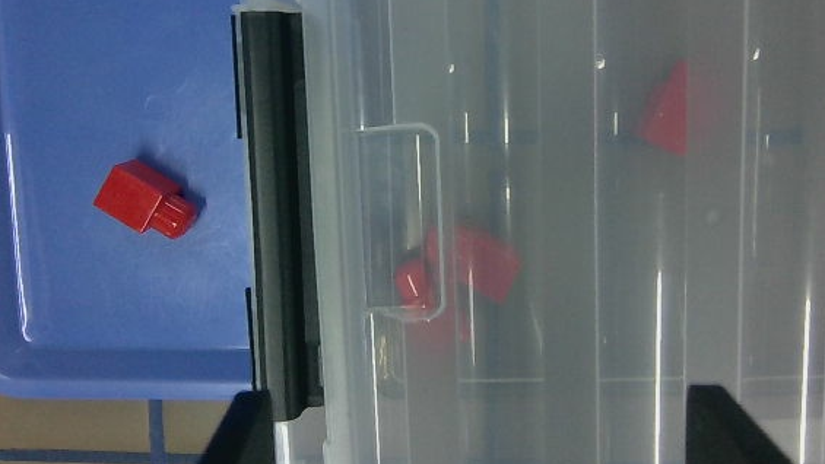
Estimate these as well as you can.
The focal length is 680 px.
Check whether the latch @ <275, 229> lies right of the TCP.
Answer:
No
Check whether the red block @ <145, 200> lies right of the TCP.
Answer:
No
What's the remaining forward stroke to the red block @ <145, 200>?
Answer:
10.6 in
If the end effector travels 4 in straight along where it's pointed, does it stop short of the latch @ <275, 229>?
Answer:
No
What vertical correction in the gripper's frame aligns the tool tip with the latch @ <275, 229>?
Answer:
1.2 in up
